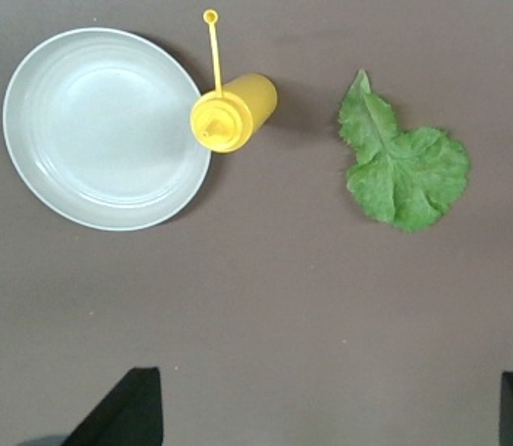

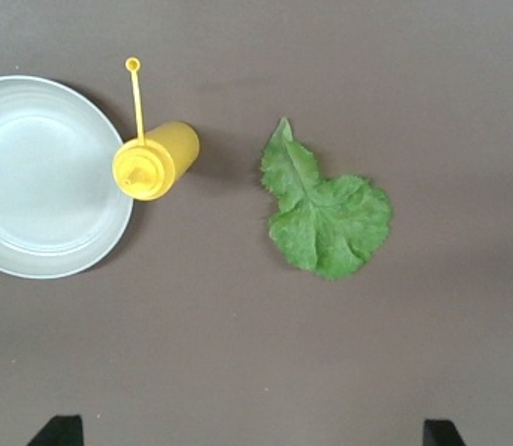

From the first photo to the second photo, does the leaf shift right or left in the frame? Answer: Left.
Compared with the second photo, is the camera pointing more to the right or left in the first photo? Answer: Left.
